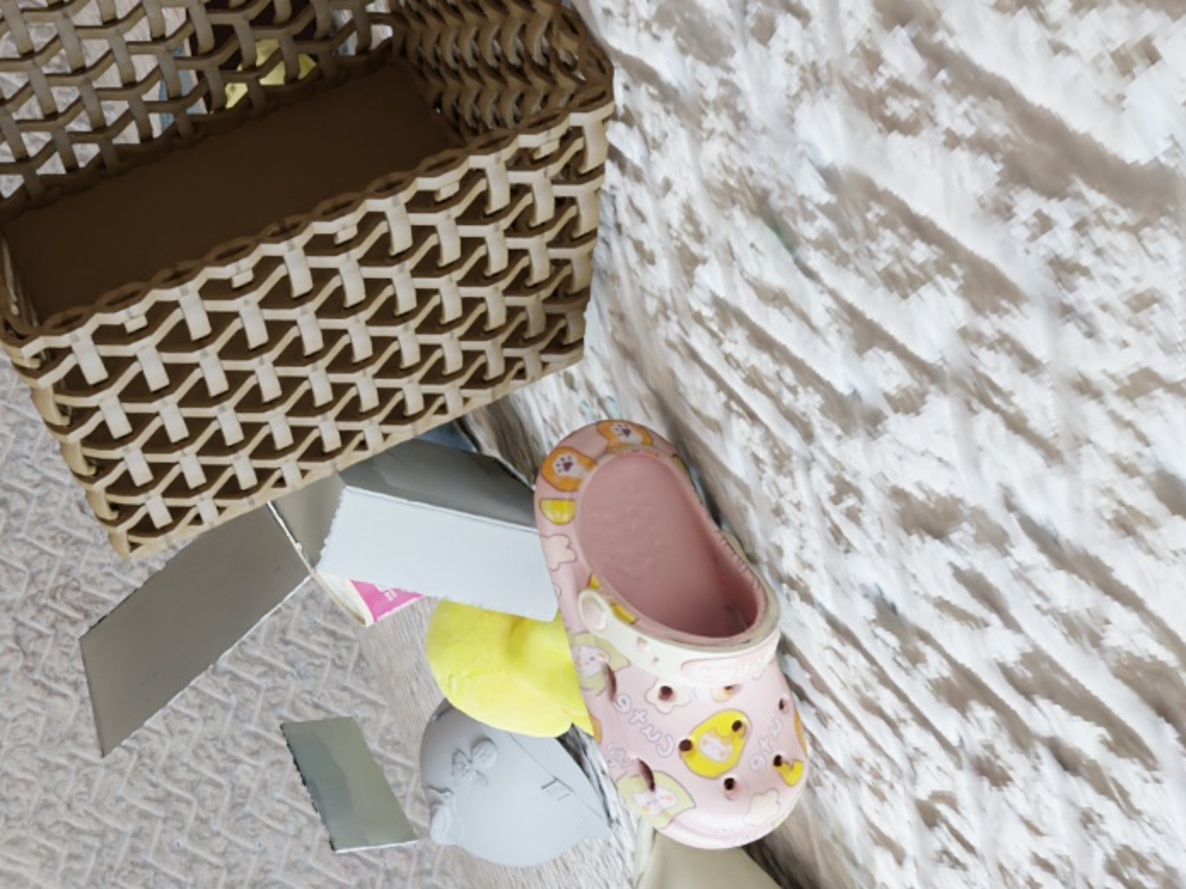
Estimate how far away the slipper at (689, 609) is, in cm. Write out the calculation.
Edges: (618, 420), (732, 847)
Physical span across the line of sight ≈ 19.2 cm
Span in the image = √((732 - 618)² + (847 - 420)²) = 442 px
Focal length ≈ 1570 px
Depth = focal length · physical span / span in the image = 1570 · 19.2 / 442 = 68.2 cm
